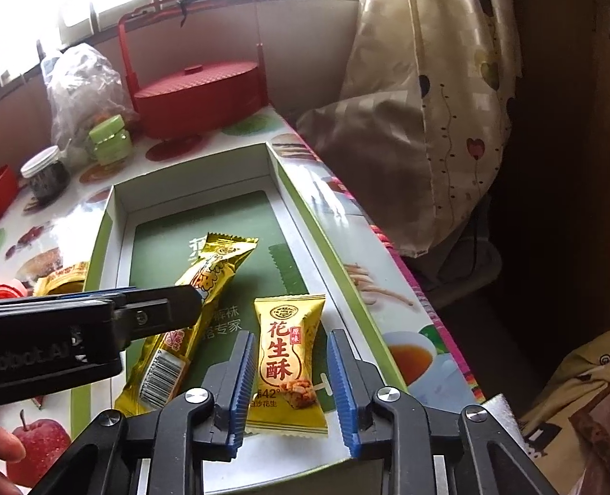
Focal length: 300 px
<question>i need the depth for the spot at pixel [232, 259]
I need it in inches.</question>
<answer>6.8 inches</answer>
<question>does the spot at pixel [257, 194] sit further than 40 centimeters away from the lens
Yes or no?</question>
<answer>no</answer>
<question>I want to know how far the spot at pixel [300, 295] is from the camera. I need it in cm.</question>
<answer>16.4 centimeters</answer>
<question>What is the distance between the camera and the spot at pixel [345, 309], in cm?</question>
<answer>15.4 centimeters</answer>
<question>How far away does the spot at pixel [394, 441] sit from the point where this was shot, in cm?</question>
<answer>6.0 centimeters</answer>
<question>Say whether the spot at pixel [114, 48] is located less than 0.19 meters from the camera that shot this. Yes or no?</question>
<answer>no</answer>
